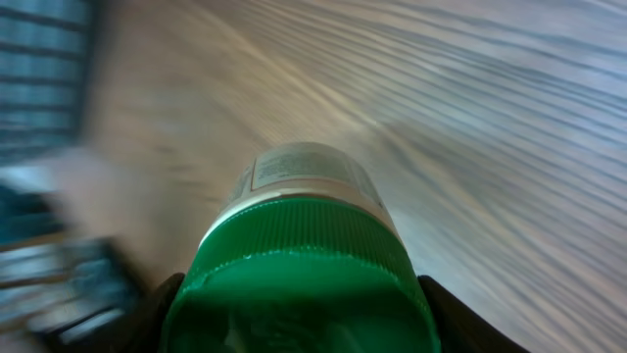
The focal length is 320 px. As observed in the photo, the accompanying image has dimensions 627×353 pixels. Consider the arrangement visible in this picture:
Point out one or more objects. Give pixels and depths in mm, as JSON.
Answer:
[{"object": "green cap", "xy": [300, 284], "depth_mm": 67}]

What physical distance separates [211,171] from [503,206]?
27.3 centimetres

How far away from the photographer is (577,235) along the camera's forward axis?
18.9cm

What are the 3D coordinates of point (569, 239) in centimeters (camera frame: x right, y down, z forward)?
(15.7, 3.9, 19.1)

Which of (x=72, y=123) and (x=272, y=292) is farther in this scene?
(x=72, y=123)

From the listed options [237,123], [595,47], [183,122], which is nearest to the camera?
[595,47]

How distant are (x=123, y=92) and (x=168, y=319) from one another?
1.386ft

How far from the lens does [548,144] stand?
190 mm

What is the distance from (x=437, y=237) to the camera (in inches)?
9.13

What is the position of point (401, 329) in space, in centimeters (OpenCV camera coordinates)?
(2.0, 3.4, 7.0)

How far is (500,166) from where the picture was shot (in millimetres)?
205

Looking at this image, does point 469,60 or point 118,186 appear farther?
point 118,186

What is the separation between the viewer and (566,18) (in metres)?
0.177

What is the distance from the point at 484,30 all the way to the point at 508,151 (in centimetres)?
7.8

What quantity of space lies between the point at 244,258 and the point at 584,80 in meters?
0.214

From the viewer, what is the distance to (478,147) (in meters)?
0.209

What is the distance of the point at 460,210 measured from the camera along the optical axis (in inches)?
8.69

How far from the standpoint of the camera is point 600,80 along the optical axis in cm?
17.4
